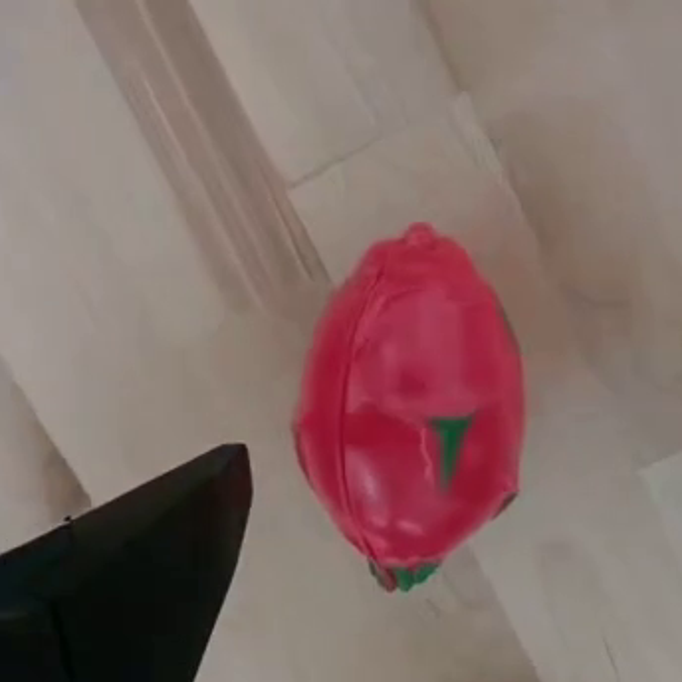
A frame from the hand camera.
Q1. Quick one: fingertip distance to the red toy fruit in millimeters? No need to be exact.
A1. 15

